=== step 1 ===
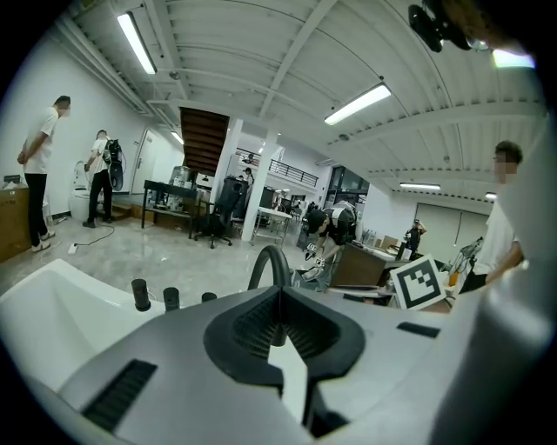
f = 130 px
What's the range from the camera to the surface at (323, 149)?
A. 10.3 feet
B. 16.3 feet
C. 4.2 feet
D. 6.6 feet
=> A
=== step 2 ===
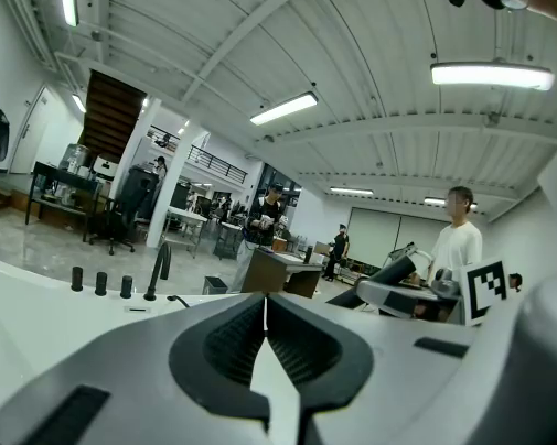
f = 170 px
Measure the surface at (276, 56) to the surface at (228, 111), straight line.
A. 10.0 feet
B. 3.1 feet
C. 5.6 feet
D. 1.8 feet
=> C
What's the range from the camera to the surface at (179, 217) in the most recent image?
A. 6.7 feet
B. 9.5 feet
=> B
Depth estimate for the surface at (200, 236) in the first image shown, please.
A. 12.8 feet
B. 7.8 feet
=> B
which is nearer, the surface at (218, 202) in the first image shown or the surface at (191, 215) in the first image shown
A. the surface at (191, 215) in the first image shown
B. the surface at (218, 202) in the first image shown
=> A
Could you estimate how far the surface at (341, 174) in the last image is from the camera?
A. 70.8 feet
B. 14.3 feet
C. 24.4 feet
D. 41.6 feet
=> B
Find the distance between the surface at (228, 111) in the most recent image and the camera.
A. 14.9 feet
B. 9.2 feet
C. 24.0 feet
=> B
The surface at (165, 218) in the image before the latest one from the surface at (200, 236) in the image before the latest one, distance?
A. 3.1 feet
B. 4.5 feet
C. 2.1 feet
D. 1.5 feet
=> A
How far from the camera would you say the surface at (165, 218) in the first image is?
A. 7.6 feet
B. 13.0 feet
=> A
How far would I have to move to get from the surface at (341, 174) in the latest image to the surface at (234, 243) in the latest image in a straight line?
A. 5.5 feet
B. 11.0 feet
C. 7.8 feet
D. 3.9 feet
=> B
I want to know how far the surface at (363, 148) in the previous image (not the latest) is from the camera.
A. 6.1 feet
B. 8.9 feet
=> B
